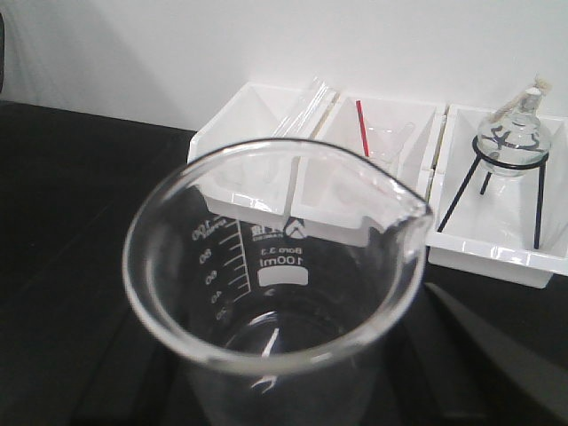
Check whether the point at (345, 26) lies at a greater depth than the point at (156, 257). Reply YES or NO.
YES
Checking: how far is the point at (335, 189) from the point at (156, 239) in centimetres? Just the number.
4.9
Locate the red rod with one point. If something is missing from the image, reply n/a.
(361, 121)
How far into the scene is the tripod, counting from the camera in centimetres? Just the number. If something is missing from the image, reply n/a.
51.7
